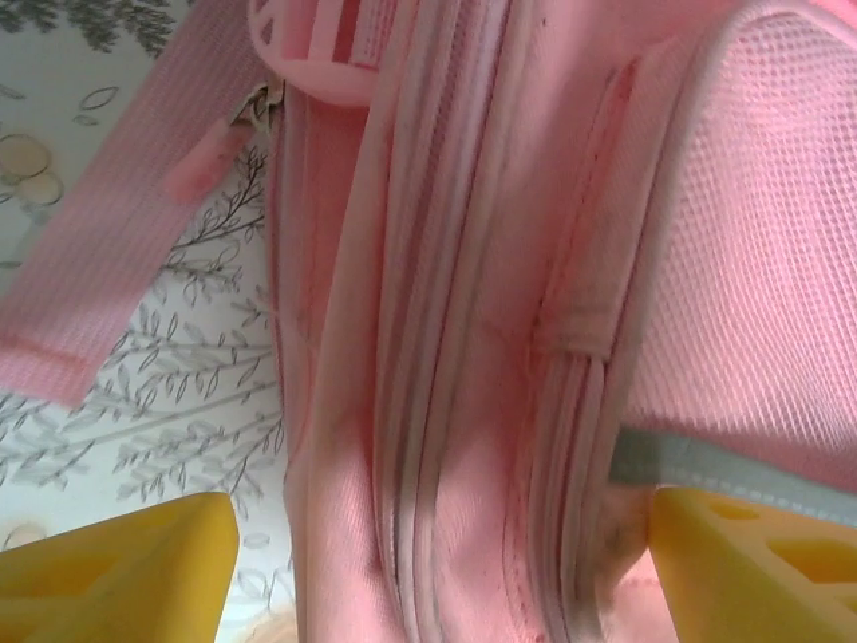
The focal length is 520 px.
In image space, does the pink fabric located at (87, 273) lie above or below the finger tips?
above
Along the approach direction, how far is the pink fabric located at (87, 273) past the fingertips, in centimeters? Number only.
5.1
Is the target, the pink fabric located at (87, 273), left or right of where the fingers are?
left
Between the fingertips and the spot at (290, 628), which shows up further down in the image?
the spot at (290, 628)
